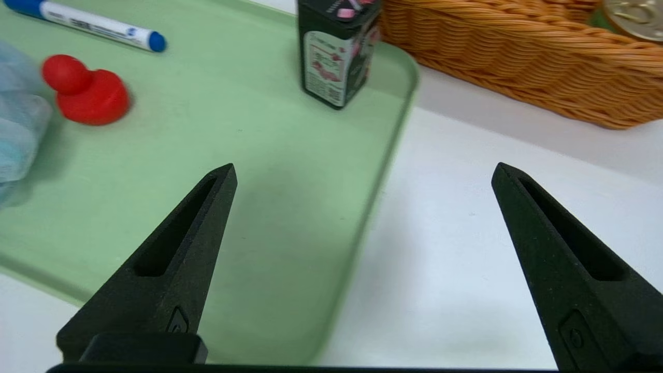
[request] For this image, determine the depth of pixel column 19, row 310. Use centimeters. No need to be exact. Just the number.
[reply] 20
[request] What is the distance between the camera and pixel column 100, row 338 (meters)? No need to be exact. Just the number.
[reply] 0.06
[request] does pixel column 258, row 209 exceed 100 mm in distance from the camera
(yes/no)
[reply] yes
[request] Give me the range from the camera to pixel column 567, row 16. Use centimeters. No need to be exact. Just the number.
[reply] 32
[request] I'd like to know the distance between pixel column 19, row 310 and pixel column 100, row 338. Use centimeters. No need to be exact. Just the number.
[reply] 21
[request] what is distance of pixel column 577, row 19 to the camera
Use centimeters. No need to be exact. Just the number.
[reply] 32
